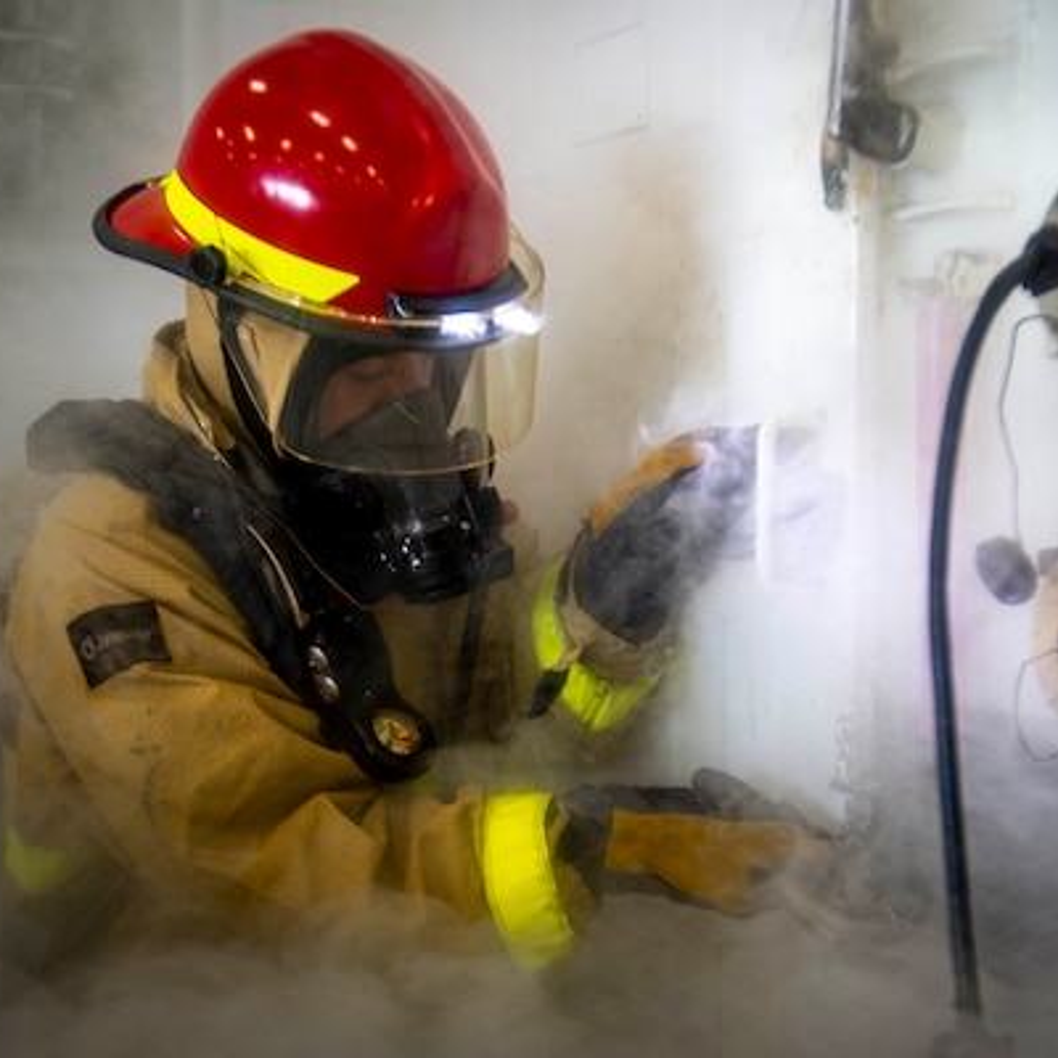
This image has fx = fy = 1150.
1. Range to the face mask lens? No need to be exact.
Approximately 109 cm.
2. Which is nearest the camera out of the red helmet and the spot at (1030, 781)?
The spot at (1030, 781) is closer to the camera.
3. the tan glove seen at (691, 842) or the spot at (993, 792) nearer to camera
The spot at (993, 792).
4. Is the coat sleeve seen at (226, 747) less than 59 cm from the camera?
No
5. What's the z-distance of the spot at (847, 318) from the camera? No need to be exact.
96 cm or so.
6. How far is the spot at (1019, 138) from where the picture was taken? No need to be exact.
I'd estimate 83 cm.
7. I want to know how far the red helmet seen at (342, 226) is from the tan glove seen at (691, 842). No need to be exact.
About 62 cm, straight-line.
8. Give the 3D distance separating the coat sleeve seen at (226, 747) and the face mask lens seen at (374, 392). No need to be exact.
Around 35 cm.
